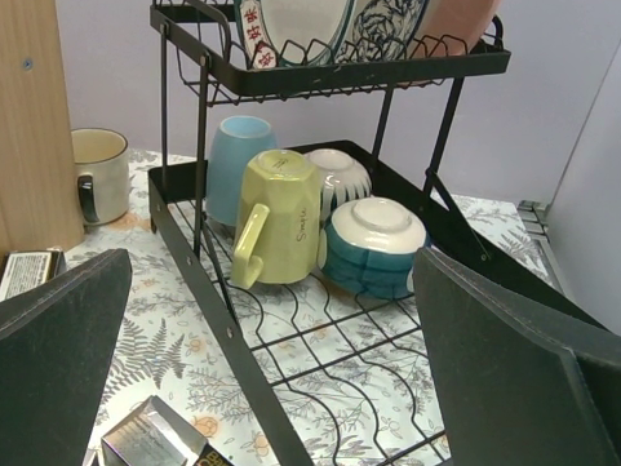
(1) Which way is the yellow-green mug from the fingertips, left or right, and how far? Tell me briefly.
Solution: Just about 0.004 m right.
(2) Along the approach direction, how far is the yellow-green mug past the fingertips? Tell me briefly.
Solution: Estimated 0.189 m.
